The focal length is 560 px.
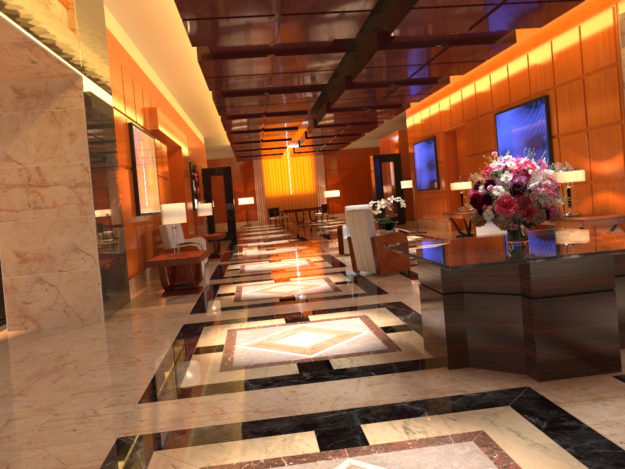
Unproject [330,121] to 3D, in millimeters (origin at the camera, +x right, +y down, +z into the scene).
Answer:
(513, -3166, 15540)

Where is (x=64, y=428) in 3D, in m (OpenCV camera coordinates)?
(-1.40, 1.09, 3.22)

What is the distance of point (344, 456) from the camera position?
2581 millimetres

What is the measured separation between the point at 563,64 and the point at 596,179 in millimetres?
1976

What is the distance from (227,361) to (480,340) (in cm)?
188

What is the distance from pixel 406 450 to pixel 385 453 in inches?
4.0

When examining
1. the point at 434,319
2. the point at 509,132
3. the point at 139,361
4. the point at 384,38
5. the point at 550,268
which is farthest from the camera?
the point at 509,132

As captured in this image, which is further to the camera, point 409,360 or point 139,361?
point 139,361

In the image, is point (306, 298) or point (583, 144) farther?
point (583, 144)

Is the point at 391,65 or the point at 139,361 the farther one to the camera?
the point at 391,65

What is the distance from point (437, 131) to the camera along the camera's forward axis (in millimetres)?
14993

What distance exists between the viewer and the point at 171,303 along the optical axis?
23.3ft

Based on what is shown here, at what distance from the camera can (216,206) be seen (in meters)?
30.3

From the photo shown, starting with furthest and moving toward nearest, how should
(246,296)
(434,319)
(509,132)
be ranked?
(509,132) → (246,296) → (434,319)

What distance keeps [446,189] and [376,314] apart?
9931mm

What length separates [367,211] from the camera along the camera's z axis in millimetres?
7756

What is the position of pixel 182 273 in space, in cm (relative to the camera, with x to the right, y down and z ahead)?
(-204, 60, 879)

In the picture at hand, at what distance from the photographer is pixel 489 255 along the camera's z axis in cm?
335

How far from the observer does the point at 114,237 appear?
699 cm

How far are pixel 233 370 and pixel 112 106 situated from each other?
479 cm

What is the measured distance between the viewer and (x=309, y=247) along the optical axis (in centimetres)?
1352

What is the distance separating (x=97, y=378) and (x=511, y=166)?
330cm

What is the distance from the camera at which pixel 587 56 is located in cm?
818
